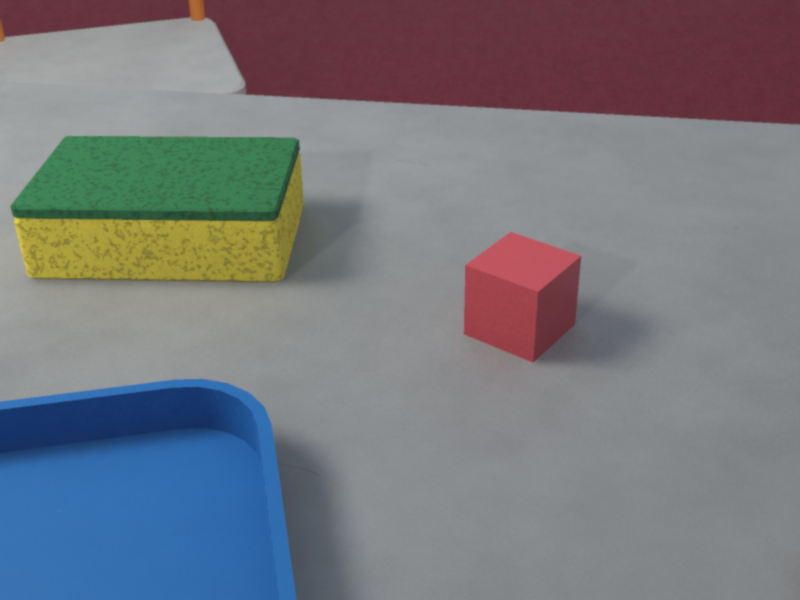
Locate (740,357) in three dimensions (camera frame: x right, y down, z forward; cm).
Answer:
(13.2, 2.2, 40.0)

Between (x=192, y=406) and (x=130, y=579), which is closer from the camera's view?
(x=130, y=579)

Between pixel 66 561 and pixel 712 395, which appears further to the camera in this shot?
pixel 712 395

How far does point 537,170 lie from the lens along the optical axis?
1.777ft

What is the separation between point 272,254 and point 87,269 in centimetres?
8.3

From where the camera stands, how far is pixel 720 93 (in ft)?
9.496

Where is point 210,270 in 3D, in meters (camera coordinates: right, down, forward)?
(-0.082, -0.013, 0.448)

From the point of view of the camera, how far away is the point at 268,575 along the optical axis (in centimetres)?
30.7

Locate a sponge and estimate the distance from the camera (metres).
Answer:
[162, 209], 0.433 metres

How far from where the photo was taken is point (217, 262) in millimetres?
445

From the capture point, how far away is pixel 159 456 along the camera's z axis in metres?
0.352

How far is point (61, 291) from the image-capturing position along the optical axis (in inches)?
17.64

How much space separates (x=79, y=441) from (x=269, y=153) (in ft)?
0.570

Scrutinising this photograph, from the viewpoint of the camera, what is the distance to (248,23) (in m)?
3.477

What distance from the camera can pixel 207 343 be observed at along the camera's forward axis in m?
0.414

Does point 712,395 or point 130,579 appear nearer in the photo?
point 130,579

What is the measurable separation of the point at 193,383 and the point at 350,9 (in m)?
3.398

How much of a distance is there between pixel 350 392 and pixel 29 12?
3.627m
